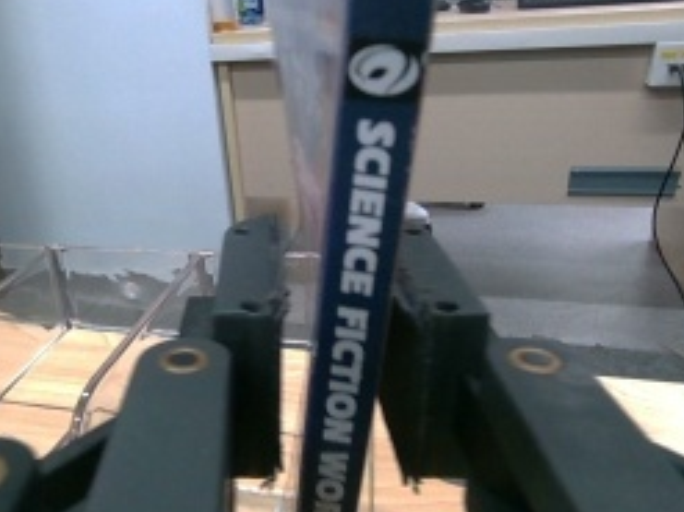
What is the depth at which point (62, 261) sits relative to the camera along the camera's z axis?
284 millimetres

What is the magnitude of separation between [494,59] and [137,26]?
2.753ft

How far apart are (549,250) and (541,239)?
0.076 meters

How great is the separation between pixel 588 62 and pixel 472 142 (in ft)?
0.932

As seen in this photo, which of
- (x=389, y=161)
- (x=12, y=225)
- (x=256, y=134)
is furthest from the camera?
(x=12, y=225)

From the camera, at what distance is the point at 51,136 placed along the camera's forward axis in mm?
1549

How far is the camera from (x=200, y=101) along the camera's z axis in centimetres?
146.1

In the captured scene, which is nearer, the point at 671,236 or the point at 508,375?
the point at 508,375

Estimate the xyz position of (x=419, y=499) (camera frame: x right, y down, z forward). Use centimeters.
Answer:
(3.9, 12.5, 32.3)

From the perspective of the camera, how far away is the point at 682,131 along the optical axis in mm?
1334

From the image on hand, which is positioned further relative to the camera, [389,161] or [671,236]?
[671,236]

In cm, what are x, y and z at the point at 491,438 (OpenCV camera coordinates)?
(1.7, 2.2, 7.5)

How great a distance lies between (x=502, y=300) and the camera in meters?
1.711

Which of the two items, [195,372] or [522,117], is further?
[522,117]

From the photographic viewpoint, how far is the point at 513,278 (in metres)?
1.821

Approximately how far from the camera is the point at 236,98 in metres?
1.446

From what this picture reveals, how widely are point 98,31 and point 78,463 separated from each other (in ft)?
5.174

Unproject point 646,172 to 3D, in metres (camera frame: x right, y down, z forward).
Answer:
(0.657, -0.184, 1.387)

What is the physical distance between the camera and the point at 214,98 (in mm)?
1455

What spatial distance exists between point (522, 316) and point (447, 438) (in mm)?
1621

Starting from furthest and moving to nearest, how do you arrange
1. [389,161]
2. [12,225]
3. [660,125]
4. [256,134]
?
1. [12,225]
2. [256,134]
3. [660,125]
4. [389,161]

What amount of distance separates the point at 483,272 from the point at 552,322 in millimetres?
286

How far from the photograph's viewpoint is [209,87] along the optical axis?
4.734ft
